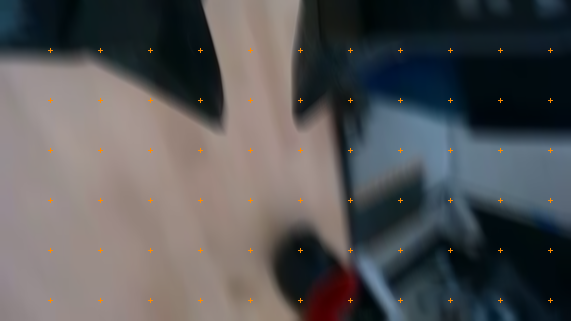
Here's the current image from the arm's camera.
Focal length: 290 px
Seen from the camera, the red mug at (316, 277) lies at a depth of 0.378 m.
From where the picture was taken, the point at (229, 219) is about 0.397 m away.
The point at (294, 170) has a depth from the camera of 0.433 m.
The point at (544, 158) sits 1.811 m from the camera.
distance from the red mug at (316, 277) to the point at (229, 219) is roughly 0.139 m
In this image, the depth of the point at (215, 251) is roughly 0.400 m.
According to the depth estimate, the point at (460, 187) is 2.337 m from the camera.
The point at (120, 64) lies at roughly 0.061 m from the camera.
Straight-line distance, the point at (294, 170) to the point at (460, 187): 2.381 m.
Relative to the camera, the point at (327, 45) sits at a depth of 0.054 m.
